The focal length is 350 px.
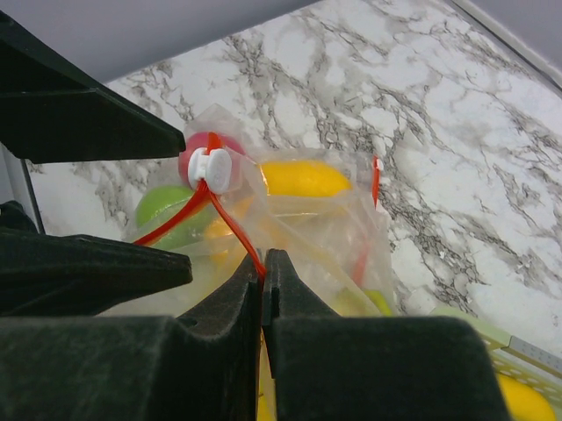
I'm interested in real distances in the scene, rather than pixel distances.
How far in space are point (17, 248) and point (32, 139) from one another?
7.8 cm

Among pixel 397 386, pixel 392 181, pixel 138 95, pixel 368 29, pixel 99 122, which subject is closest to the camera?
pixel 397 386

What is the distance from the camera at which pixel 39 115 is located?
135 mm

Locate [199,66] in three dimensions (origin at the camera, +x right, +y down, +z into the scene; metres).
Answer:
(-0.127, -0.224, 0.528)

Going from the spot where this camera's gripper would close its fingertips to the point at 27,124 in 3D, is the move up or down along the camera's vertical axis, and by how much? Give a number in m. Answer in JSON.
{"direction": "up", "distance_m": 0.054}

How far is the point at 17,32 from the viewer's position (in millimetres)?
119

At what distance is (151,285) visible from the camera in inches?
4.87

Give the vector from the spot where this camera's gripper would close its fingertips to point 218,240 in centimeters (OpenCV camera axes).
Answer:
(-6.1, 1.2, 21.3)

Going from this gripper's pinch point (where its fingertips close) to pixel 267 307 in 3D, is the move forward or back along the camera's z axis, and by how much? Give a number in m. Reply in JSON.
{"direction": "back", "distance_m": 0.064}

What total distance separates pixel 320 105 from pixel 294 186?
0.18 m

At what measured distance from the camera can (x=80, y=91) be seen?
13.0 centimetres

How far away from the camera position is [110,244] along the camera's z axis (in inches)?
4.29

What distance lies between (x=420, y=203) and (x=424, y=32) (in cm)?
31.5

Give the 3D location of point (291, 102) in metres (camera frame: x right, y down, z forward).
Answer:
(0.012, -0.157, 0.494)

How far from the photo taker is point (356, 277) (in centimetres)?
37.8

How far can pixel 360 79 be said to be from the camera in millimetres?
511

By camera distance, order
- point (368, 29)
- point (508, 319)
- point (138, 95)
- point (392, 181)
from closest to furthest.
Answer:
point (508, 319), point (392, 181), point (138, 95), point (368, 29)

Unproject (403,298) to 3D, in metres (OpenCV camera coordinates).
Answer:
(0.131, 0.094, 0.373)

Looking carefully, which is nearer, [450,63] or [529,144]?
[529,144]

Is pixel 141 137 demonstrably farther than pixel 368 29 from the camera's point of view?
No

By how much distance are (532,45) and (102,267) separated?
26.70 inches

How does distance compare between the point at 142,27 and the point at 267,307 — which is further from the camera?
the point at 142,27

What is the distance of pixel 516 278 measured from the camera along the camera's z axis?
0.38 meters

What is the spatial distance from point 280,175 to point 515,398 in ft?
0.99

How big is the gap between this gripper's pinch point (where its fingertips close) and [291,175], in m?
0.23

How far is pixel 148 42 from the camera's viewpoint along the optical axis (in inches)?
21.27

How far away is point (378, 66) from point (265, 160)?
0.24 meters
